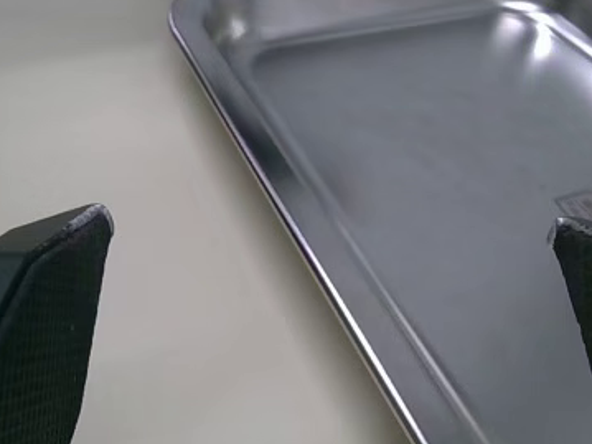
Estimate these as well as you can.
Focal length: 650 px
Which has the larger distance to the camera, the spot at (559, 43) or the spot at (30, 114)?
Between the spot at (559, 43) and the spot at (30, 114), the one lying at greater depth is the spot at (559, 43).
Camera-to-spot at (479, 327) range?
Judging by eye, the spot at (479, 327) is 17.7cm from the camera.
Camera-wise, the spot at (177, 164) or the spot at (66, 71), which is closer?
The spot at (177, 164) and the spot at (66, 71) differ in depth, and the closer of them is the spot at (177, 164).
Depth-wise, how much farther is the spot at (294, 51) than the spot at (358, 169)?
Taking the spot at (358, 169) as the reference, the spot at (294, 51) is farther away by 4.8cm.
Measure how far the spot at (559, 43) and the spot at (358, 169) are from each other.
The vector from the spot at (559, 43) to the spot at (358, 169) has a length of 14.2cm.
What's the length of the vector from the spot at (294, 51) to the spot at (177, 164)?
Measured point to point, the spot at (294, 51) and the spot at (177, 164) are 8.4cm apart.
